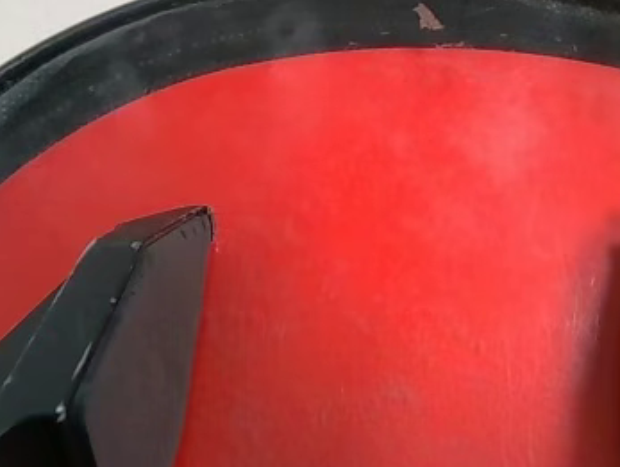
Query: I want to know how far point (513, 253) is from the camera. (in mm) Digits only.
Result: 106
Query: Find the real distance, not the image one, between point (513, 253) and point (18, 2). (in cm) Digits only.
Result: 14.4
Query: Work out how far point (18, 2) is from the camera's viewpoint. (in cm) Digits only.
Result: 18.3
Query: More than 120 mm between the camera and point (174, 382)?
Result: no
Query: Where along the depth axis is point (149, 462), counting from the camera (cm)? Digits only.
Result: 7.7
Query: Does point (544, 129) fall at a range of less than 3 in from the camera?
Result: no
